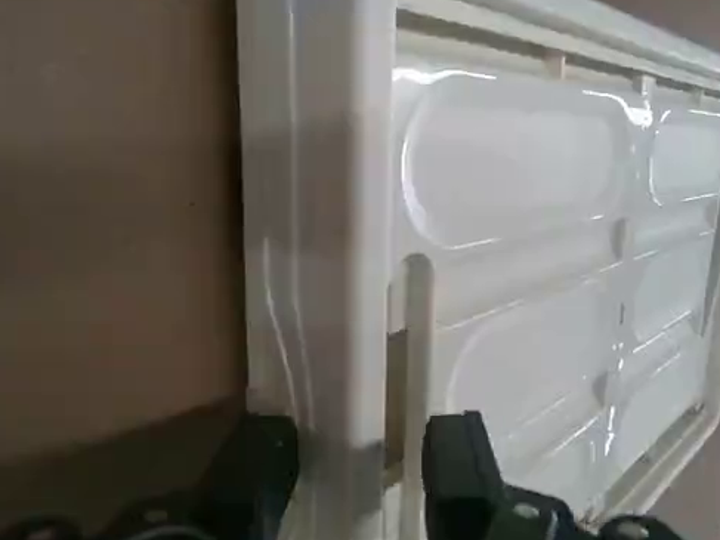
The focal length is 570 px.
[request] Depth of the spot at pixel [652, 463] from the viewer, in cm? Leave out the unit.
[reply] 37.4
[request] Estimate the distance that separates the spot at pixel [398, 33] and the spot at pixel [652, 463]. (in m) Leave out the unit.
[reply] 0.351
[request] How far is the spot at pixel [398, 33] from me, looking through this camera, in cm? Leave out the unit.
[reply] 15.0
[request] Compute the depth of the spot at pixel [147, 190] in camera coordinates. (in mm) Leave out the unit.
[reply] 147
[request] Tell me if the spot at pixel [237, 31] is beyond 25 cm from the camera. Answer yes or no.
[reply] no
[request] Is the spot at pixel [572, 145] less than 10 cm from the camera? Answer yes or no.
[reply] no
